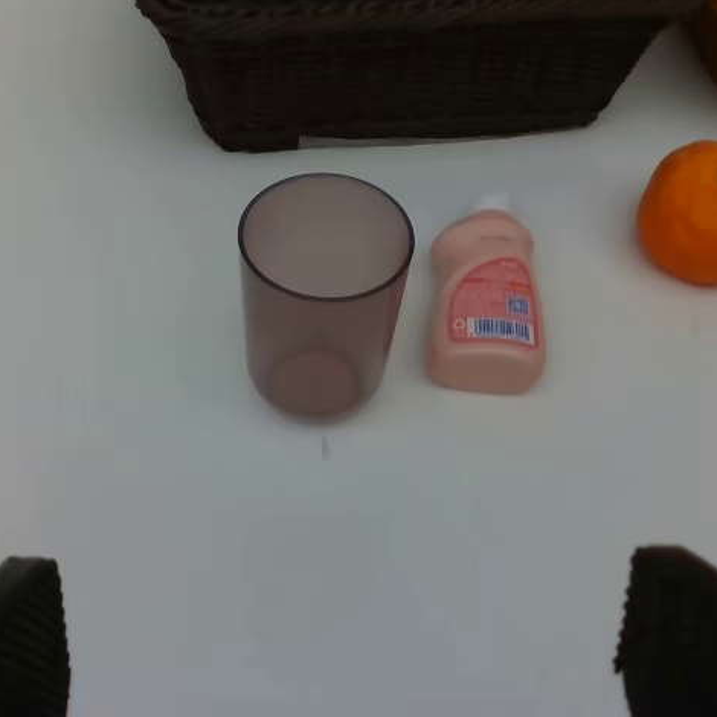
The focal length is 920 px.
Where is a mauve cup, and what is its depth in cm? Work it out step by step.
Position in the image: (325, 240)
Opposite edges: (327, 174), (327, 418)
Size in pixels = 418 − 174 = 244 px
Actual size ≈ 10.8 cm
Distance from the camera = focal length × actual size / size in pixels = 920 × 10.8 / 244 = 40.7 cm
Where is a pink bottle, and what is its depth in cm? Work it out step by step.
Position in the image: (487, 347)
Opposite edges: (440, 294), (537, 294)
Size in pixels = 537 − 440 = 97 px
Actual size ≈ 4.6 cm
Distance from the camera = focal length × actual size / size in pixels = 920 × 4.6 / 97 = 43.6 cm
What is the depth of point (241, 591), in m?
0.371
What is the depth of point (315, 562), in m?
0.380
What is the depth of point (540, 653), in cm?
36.1
